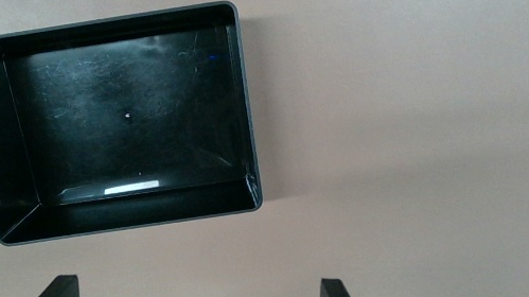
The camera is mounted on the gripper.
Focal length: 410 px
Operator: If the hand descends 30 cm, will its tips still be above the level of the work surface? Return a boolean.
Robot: True.
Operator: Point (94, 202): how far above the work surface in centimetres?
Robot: Its height is 2.6 cm.
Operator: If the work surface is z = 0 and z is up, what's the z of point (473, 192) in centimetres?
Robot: Its height is 0.0 cm.
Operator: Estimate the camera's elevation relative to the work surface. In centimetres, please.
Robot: It's 55.3 cm up.
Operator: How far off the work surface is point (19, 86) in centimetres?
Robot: It's 1.6 cm up.
